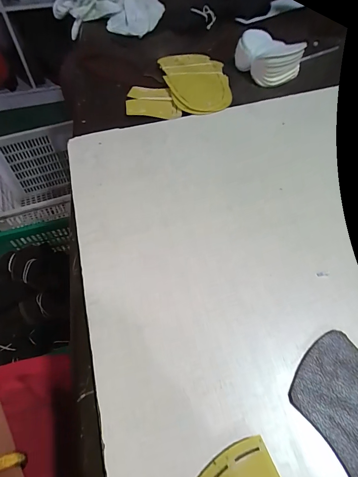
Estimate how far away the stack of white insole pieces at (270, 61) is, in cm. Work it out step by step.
Edge pixels: (235, 51), (299, 68)
True size: about 11.3 cm
Size in pixels = sqrt((299 - 235)^2 + (68 - 51)^2) = 66 px
Focal length: about 300 px
Depth = focal length * true size / size in pixels = 300 * 11.3 / 66 = 51.4 cm
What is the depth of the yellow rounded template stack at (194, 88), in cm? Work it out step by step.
Edge pixels: (164, 81), (229, 81)
True size: about 10.4 cm
Size in pixels = 229 - 164 = 65 px
Depth = focal length * true size / size in pixels = 300 * 10.4 / 65 = 48.0 cm
